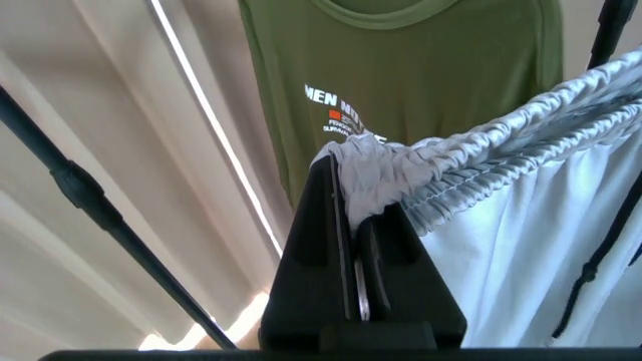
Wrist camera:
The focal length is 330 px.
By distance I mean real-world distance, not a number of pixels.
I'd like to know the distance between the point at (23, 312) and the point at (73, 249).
approx 22.2 cm
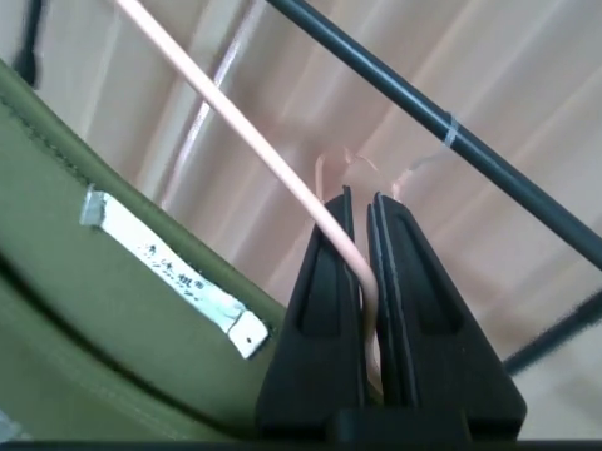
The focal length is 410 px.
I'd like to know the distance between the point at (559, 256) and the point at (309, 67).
approx 45.6 cm
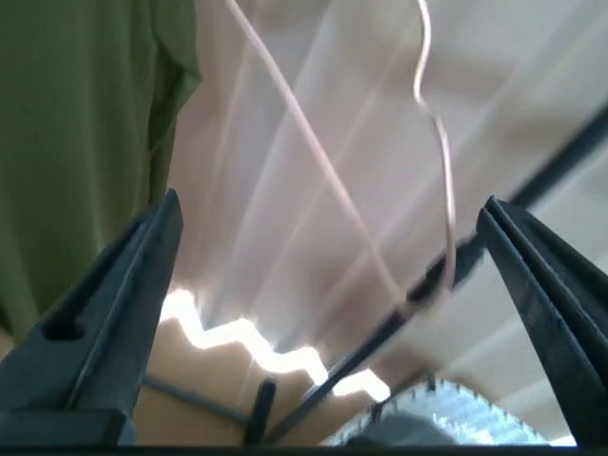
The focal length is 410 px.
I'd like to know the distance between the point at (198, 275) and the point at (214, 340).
approx 21.6 cm
